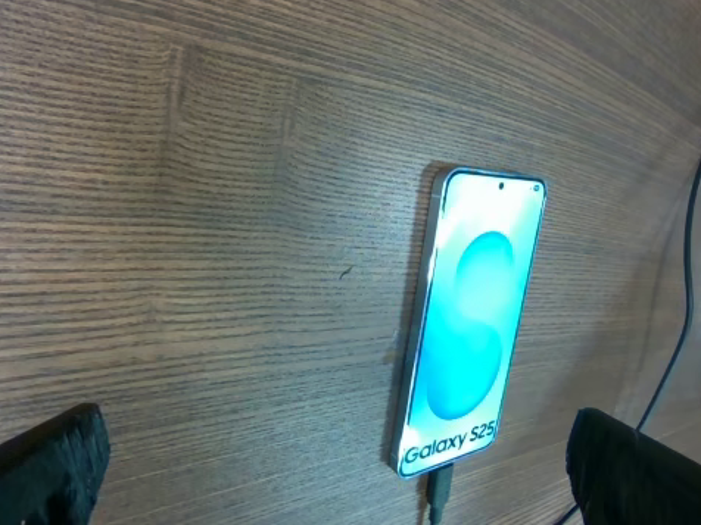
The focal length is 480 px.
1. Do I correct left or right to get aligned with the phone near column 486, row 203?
right
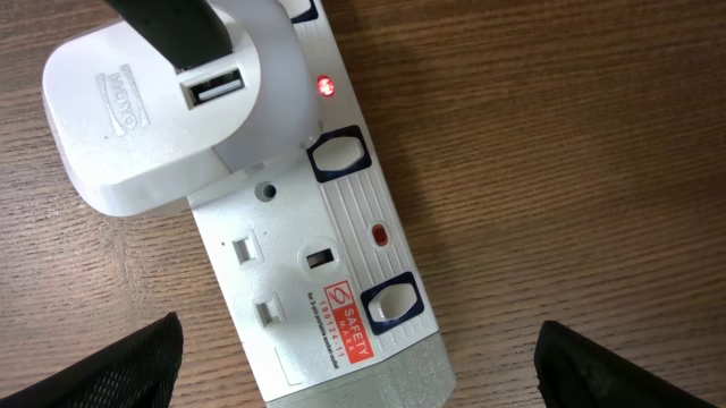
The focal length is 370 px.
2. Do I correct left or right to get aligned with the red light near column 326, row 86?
left
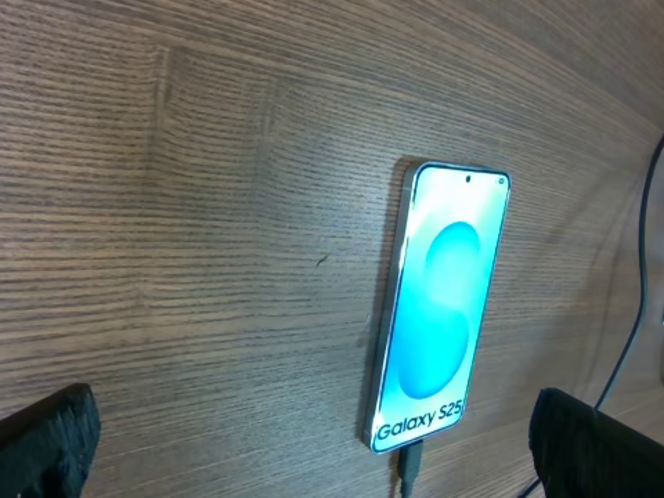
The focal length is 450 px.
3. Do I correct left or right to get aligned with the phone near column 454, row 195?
right
